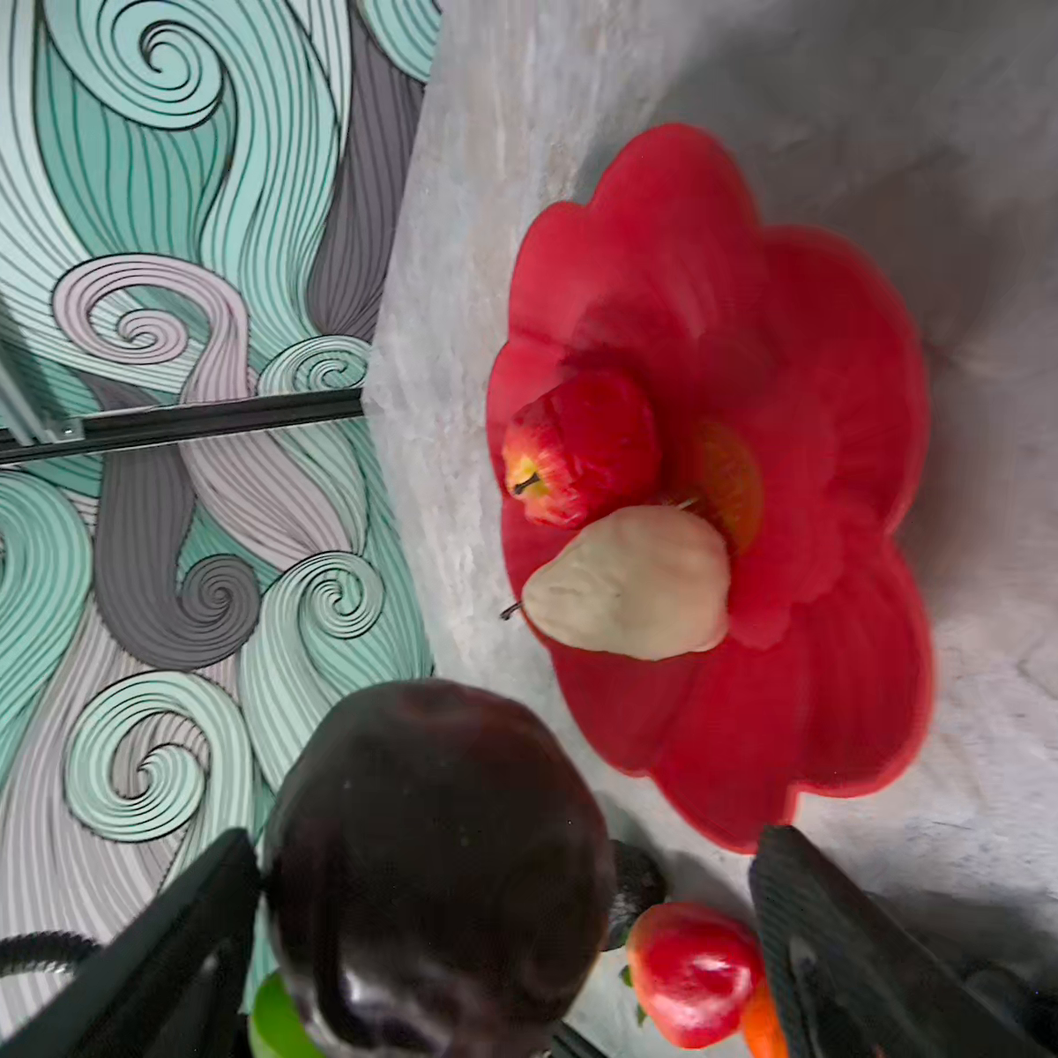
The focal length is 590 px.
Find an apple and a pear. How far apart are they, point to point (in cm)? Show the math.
Apple: at (584, 443), depth ~ 25.8 cm
Pear: at (634, 587), depth ~ 24.0 cm
Difference across the image ~ 5.9 cm
Depth difference = 25.8 - 24.0 = 1.8 cm
Distance = sqrt(difference across the image**2 + depth difference**2) = sqrt(5.9**2 + 1.8**2) = 6.2 cm
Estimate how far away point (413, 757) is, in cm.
8.9
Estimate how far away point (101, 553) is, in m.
0.718
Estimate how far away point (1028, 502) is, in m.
0.164
